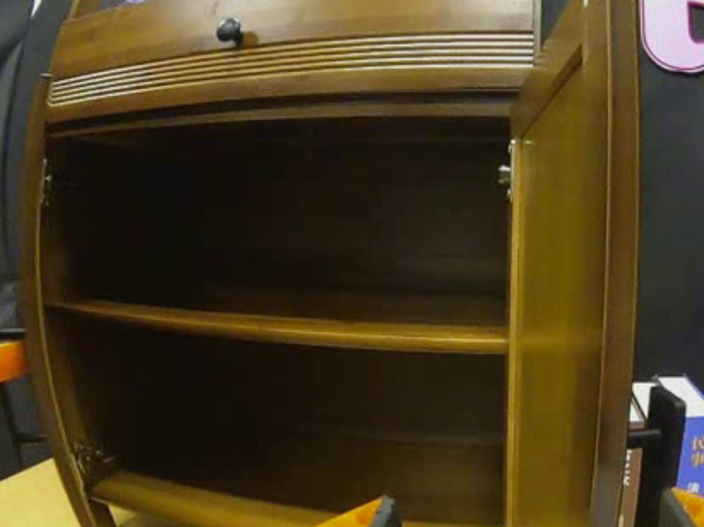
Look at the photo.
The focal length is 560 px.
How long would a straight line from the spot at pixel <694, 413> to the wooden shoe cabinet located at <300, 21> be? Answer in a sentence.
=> The spot at pixel <694, 413> and the wooden shoe cabinet located at <300, 21> sit about 22.8 in from each other.
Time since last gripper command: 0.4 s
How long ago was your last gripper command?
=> 0.4 s
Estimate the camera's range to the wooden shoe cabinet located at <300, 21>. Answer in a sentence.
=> Seen from the camera, the wooden shoe cabinet located at <300, 21> lies at a depth of 18.7 in.
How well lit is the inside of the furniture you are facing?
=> The interior is dim and shadowy, much darker than the wood around it.
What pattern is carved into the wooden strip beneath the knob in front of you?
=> Horizontal parallel grooves
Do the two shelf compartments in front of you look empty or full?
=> Empty
